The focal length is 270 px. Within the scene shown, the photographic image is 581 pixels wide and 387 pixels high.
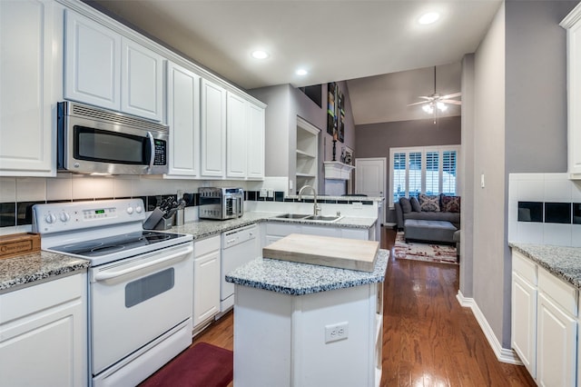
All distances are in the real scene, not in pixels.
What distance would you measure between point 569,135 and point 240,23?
2515 mm

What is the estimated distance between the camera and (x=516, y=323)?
1.82 metres

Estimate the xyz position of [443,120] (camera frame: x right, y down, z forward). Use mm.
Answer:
(4306, -2057, 7668)

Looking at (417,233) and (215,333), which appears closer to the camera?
(215,333)

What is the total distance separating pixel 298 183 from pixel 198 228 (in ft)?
8.81

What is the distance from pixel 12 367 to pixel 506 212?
2.85m

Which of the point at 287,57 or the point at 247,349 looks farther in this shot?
the point at 287,57

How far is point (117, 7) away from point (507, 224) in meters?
3.28

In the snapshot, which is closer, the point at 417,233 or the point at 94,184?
the point at 94,184

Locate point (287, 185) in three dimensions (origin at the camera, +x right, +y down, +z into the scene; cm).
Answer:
(-4, -10, 362)

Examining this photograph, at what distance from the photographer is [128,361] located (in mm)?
1604

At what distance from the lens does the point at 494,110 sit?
6.95ft

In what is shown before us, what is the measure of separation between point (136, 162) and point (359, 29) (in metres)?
2.12

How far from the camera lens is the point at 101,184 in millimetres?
2012

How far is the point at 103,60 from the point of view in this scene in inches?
68.0

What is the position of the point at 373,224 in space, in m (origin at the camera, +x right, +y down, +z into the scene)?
(0.89, 0.33, 2.91)

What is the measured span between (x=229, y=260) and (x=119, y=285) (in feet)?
3.52

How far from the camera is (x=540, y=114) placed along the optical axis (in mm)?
1835

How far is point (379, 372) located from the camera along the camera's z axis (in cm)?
153

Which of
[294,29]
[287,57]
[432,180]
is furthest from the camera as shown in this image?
[432,180]

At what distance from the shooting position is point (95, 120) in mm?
1652

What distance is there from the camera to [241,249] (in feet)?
8.90

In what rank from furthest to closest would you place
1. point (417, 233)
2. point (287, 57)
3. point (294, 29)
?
point (417, 233) → point (287, 57) → point (294, 29)
